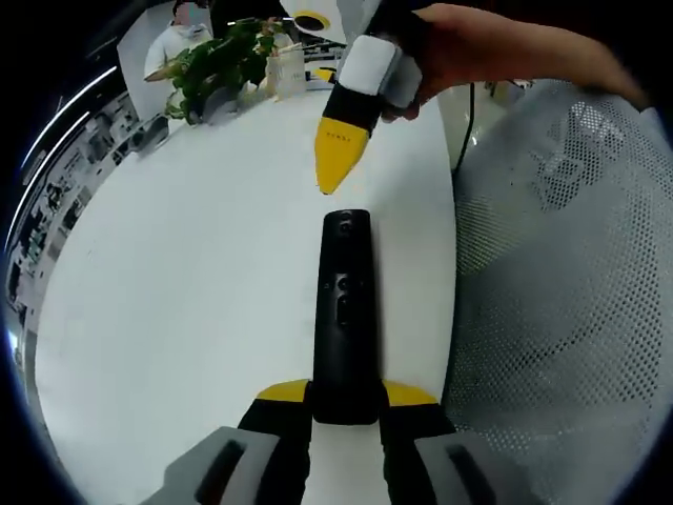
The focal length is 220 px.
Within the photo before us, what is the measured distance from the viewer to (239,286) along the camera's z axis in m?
0.159

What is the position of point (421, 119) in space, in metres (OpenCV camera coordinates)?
(0.126, -0.256, 0.302)

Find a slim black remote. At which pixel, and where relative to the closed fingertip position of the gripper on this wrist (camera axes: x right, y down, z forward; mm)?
(345, 316), offset (2, -26, -9)

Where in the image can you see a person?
(184,32)

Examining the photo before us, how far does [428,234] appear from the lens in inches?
7.00

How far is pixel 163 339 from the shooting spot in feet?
0.445

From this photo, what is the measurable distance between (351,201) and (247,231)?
100 mm

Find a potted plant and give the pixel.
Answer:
[216,65]

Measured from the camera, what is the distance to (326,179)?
4.60 inches

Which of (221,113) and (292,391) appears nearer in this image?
(292,391)

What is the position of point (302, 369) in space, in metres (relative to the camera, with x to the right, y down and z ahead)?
(-0.029, 0.064, 0.129)

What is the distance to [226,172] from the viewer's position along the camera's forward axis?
241 millimetres

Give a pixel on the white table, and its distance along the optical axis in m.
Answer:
[189, 274], 0.166 m

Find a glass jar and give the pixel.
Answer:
(284, 72)

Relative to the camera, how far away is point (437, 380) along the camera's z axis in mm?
122

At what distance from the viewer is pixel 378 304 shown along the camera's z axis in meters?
0.150

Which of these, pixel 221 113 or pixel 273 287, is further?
pixel 221 113

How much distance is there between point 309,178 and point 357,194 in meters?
0.057

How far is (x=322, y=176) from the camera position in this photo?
0.382 ft

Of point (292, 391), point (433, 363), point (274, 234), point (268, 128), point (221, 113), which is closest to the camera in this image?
point (292, 391)

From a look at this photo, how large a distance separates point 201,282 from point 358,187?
17.1 centimetres
